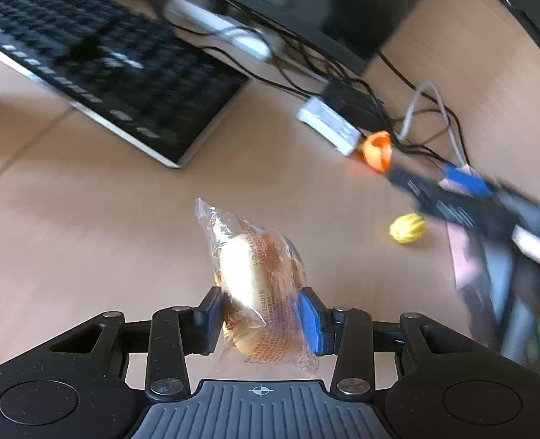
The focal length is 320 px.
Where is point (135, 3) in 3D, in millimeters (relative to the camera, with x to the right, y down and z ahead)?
(-188, -307, 348)

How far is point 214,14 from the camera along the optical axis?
37.6 centimetres

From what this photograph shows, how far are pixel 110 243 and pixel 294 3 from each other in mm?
291

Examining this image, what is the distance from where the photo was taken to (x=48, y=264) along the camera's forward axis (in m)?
0.17

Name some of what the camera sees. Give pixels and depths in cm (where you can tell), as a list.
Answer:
- clear plastic packet (259,277)
- black keyboard (107,66): 22.6 cm
- yellow ribbed toy (408,227): 32.5 cm

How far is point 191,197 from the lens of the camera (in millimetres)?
244

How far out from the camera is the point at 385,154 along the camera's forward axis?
0.39 metres

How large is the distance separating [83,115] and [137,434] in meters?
0.26

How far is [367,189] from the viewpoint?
36.7 cm

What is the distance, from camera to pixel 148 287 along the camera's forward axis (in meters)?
0.19

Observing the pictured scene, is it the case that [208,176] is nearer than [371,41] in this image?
Yes

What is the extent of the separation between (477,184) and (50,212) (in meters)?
0.38

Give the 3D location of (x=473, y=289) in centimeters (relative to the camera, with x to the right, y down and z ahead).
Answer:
(17.7, 6.0, 23.2)

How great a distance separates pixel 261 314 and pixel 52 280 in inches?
5.23

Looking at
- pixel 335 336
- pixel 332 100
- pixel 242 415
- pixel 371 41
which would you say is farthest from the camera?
pixel 332 100

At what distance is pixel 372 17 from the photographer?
274 mm

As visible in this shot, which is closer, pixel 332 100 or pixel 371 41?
pixel 371 41

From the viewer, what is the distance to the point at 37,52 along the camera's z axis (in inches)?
7.88
